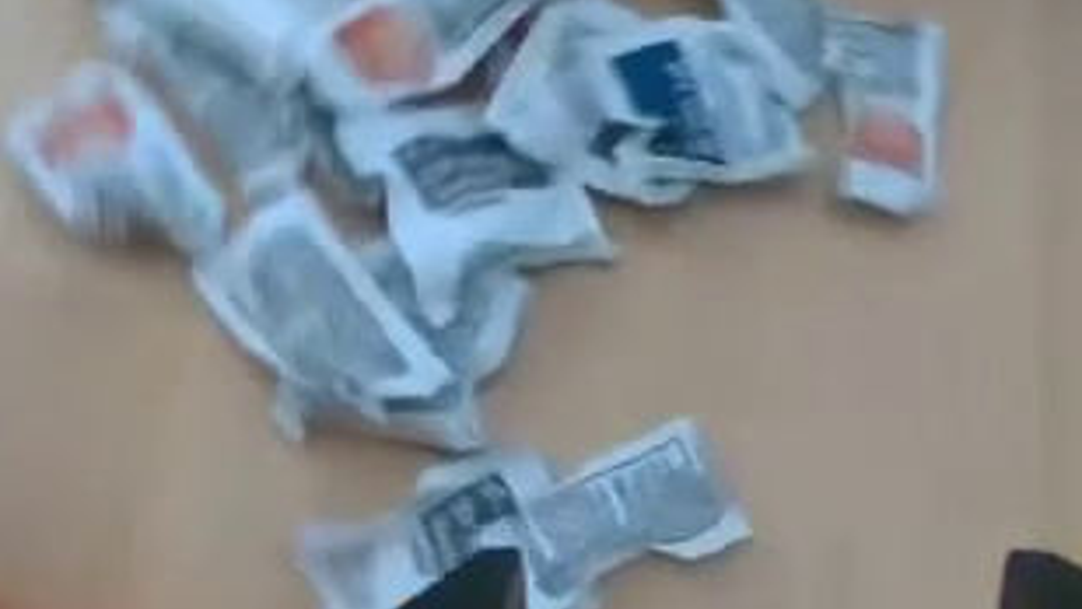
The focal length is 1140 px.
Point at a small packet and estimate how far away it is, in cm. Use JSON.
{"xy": [887, 54], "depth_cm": 27.6}
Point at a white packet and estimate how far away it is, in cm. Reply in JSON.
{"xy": [92, 141], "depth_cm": 24.8}
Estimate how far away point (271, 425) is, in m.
0.24
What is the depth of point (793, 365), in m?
0.25
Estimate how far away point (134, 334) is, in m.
0.24
